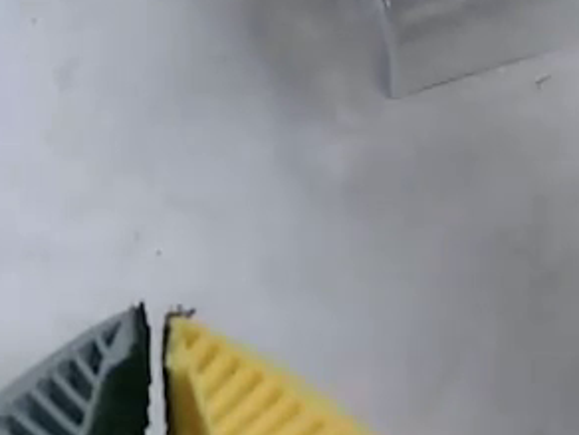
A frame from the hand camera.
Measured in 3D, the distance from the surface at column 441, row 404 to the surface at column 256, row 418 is 0.075m.
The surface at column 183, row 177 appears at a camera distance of 0.201m.
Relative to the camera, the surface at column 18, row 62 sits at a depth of 0.219m.
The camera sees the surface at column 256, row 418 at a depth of 0.109m.
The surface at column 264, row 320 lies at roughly 0.185m from the camera.
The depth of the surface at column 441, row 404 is 0.175m.
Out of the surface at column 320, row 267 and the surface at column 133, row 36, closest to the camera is the surface at column 320, row 267.
